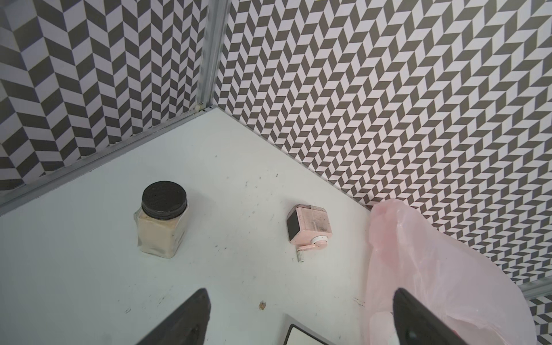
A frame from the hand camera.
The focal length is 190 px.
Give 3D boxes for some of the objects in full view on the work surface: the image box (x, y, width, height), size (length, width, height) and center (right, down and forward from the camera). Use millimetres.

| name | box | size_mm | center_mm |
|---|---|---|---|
| jar with black lid | [134, 181, 55, 77] | [51, 42, 101] | [-147, 66, 264] |
| pink pencil sharpener | [287, 204, 45, 58] | [77, 71, 61] | [59, 115, 382] |

